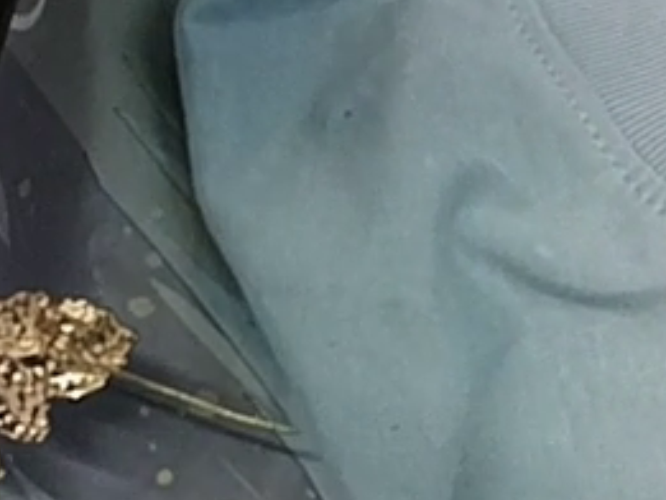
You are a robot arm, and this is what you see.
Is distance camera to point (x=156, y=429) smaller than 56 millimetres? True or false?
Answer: false
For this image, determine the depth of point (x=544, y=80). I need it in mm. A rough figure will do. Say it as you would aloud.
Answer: one hundred eighteen millimetres
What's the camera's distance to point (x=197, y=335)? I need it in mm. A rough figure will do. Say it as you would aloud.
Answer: one hundred twelve millimetres
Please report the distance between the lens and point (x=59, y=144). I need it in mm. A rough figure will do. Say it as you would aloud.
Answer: one hundred twenty millimetres
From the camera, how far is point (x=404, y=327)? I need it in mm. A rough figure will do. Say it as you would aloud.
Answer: one hundred nine millimetres
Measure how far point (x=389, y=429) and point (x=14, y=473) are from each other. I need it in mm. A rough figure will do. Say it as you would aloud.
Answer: fifty-two millimetres
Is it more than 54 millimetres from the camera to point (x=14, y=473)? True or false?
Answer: true
